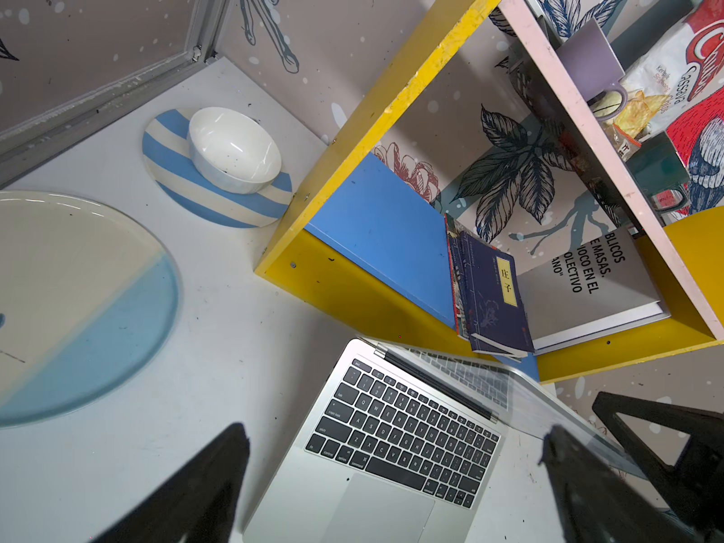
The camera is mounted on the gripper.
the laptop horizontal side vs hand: Left
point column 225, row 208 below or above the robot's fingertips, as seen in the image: Above
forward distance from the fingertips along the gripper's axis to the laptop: 16 cm
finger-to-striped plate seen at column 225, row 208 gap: 45 cm
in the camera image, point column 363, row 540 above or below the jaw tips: Below
